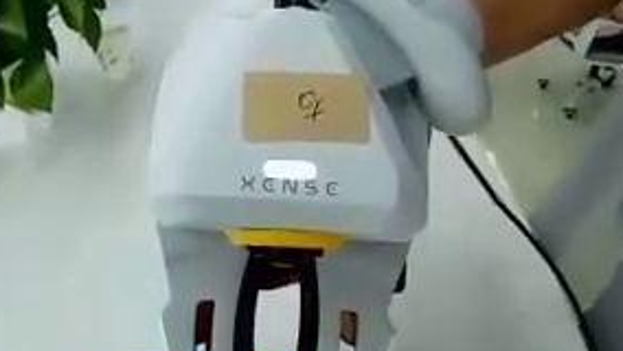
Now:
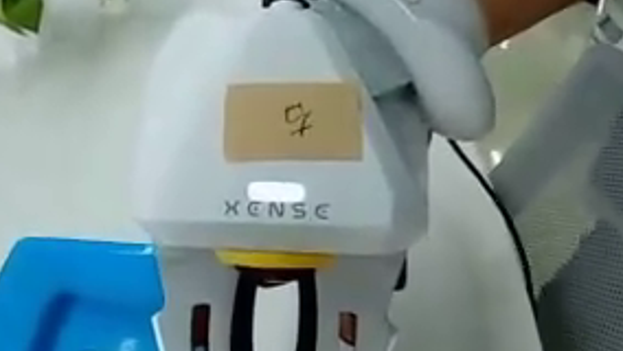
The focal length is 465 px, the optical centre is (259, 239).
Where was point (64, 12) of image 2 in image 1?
[70, 82]
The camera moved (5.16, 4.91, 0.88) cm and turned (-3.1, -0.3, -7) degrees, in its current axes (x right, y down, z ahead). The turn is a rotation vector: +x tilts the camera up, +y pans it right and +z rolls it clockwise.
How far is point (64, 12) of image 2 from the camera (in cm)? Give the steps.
In image 1: (70, 82)
Lens distortion: too large to triangulate
Depth ≈ 76.1 cm
